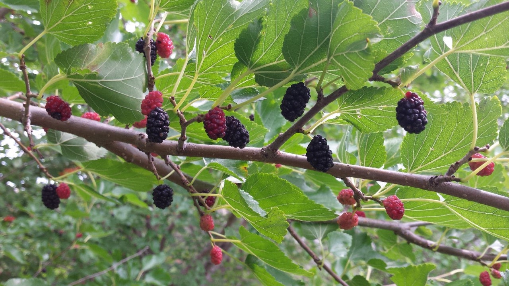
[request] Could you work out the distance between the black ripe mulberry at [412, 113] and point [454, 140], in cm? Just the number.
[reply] 6.6
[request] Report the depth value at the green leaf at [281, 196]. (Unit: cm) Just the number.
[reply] 24.4
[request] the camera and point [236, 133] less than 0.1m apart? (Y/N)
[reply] N
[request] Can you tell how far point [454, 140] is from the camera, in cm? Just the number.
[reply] 23.9
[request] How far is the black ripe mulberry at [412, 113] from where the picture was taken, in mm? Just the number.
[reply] 192
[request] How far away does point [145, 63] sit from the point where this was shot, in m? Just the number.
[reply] 0.245
